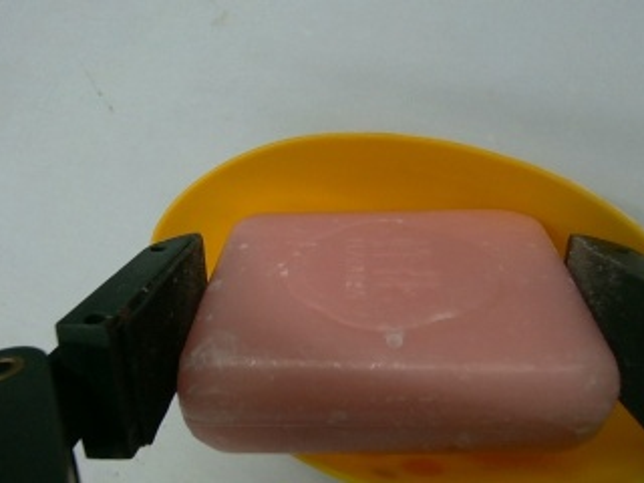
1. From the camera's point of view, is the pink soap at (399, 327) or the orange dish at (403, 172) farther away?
the orange dish
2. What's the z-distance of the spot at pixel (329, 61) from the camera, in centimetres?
around 19.3 centimetres
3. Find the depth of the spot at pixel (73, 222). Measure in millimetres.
around 212 millimetres
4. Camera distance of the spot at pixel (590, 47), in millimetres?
around 156 millimetres
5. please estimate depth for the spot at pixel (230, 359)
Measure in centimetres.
around 7.1 centimetres
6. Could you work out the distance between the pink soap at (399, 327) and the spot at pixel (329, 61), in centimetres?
around 15.3 centimetres
